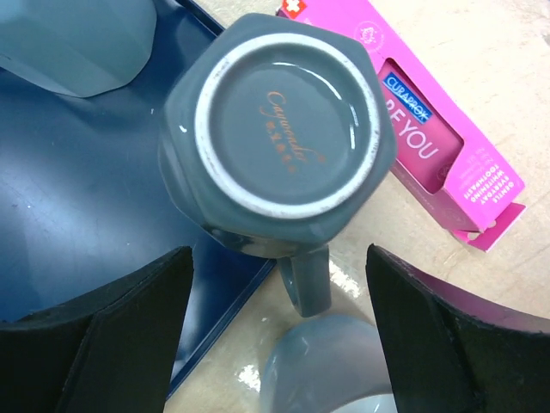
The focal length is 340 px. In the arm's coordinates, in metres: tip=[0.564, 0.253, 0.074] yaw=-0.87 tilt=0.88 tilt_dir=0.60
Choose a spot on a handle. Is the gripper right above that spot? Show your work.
Handle: pixel (304, 271)
Going straight down, the gripper lands at: (278, 252)
Gap right in the image ~ 0.006 m
Gap up in the image ~ -0.004 m
Image right, in the arm's axes = (cos(yaw), sin(yaw)) = (cos(-0.87), sin(-0.87)) = (0.645, -0.764)
Image up, in the arm's axes = (-sin(yaw), cos(yaw)) = (0.764, 0.645)
Move = gap right * image right + gap up * image up = 0.006 * (0.645, -0.764) + (-0.004) * (0.764, 0.645) = (0.001, -0.007) m
Target = tip + move = (0.564, 0.253) + (0.001, -0.007) = (0.565, 0.246) m
Distance to move = sqrt(0.001**2 + (-0.007)**2) = 0.007 m
Lined up (within 0.02 m)? 0.007 < 0.02, so yes
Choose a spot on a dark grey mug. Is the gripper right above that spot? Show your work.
Dark grey mug: pixel (278, 141)
Going straight down, the gripper lands at: (278, 252)
Gap right in the image ~ -0.008 m
Gap up in the image ~ 0.036 m
Image right, in the arm's axes = (cos(yaw), sin(yaw)) = (cos(-0.87), sin(-0.87)) = (0.645, -0.764)
Image up, in the arm's axes = (-sin(yaw), cos(yaw)) = (0.764, 0.645)
Move = gap right * image right + gap up * image up = -0.008 * (0.645, -0.764) + 0.036 * (0.764, 0.645) = (0.022, 0.029) m
Target = tip + move = (0.564, 0.253) + (0.022, 0.029) = (0.586, 0.282) m
Distance to move = sqrt(0.022**2 + 0.029**2) = 0.036 m
Lined up (within 0.02 m)? 0.036 >= 0.02, so no
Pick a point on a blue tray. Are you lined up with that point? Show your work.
Blue tray: pixel (88, 214)
Going straight down, the gripper lands at: (278, 252)
Gap right in the image ~ -0.102 m
Gap up in the image ~ 0.017 m
Image right, in the arm's axes = (cos(yaw), sin(yaw)) = (cos(-0.87), sin(-0.87)) = (0.645, -0.764)
Image up, in the arm's axes = (-sin(yaw), cos(yaw)) = (0.764, 0.645)
Move = gap right * image right + gap up * image up = -0.102 * (0.645, -0.764) + 0.017 * (0.764, 0.645) = (-0.053, 0.089) m
Target = tip + move = (0.564, 0.253) + (-0.053, 0.089) = (0.511, 0.342) m
Distance to move = sqrt((-0.053)**2 + 0.089**2) = 0.104 m
Lined up (within 0.02 m)? 0.104 >= 0.02, so no
